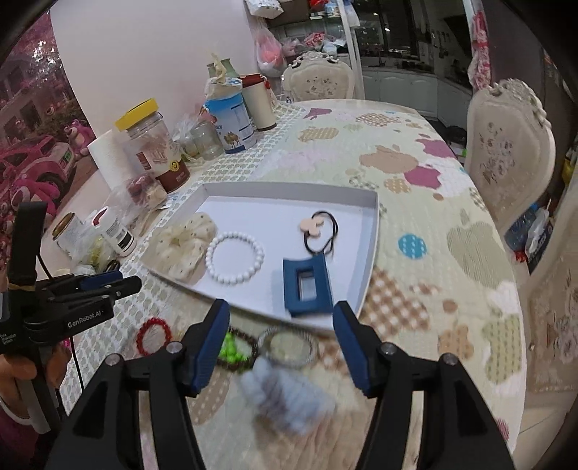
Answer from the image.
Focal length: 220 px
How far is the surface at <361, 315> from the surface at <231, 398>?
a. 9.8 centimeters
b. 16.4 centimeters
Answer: b
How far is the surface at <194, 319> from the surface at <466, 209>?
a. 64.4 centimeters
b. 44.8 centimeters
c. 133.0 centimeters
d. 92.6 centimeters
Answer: b
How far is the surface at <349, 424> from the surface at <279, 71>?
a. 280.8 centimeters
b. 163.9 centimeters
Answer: b
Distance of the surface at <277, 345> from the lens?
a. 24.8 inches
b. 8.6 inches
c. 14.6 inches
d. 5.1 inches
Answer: b
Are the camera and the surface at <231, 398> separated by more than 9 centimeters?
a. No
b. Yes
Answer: b
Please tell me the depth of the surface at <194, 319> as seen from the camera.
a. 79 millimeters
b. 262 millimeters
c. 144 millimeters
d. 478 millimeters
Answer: b
